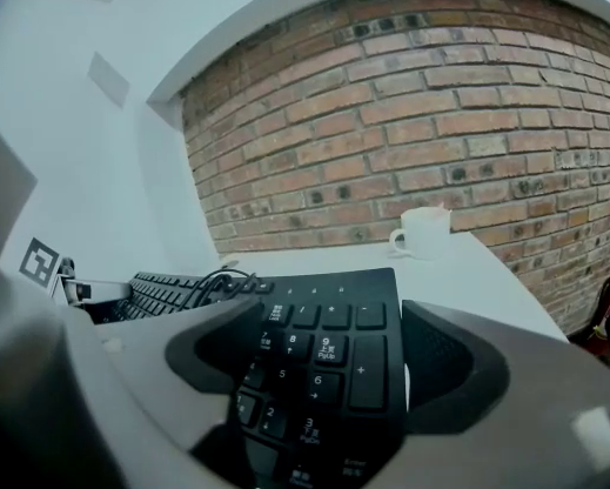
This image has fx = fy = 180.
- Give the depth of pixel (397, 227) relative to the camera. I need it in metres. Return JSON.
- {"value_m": 0.414}
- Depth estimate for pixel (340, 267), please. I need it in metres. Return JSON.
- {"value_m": 0.398}
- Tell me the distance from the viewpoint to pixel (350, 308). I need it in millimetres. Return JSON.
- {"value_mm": 95}
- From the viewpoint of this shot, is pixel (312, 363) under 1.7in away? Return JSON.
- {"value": false}
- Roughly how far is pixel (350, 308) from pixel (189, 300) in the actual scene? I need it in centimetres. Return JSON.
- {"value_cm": 12.2}
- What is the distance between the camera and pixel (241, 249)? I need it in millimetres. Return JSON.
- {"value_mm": 670}
